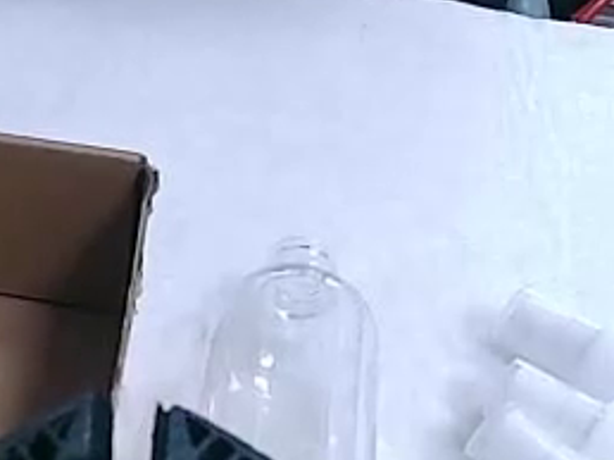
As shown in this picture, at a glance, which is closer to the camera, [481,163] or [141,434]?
[141,434]

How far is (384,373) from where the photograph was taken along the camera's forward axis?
0.950 ft

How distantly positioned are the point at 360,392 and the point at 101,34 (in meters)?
0.187

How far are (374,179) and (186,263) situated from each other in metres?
0.077

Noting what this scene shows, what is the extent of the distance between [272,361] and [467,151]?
0.418 feet

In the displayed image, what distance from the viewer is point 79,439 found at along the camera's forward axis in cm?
12.4

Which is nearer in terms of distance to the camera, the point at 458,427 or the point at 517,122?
the point at 458,427

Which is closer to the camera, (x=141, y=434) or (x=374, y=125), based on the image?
(x=141, y=434)

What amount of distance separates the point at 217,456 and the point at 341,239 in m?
0.209

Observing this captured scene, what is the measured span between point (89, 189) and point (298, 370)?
0.242 ft

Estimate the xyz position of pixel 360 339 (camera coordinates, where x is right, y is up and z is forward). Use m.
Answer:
(0.015, -0.030, 0.296)

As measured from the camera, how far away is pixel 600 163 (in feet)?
1.260

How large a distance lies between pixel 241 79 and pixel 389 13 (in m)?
0.086

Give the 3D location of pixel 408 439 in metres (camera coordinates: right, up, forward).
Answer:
(0.025, -0.053, 0.273)

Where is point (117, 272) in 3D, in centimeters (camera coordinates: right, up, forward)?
(-4.8, -1.1, 27.2)

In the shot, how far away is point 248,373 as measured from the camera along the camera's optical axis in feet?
0.914

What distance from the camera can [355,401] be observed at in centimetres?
27.8

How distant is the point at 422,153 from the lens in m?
0.372

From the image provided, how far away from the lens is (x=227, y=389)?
274 millimetres

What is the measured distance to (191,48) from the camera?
1.311ft

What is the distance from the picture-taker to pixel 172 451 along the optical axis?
12.0 centimetres
